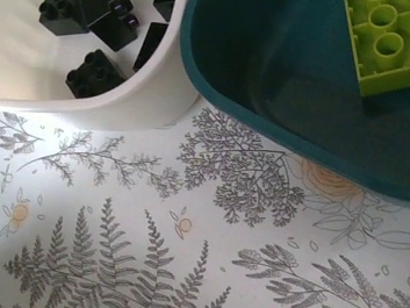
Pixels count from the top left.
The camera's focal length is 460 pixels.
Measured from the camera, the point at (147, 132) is 28.5cm away.
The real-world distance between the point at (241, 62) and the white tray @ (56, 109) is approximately 10.2cm.
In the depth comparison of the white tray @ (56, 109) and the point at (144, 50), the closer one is the white tray @ (56, 109).
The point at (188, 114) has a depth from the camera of 27.8cm.
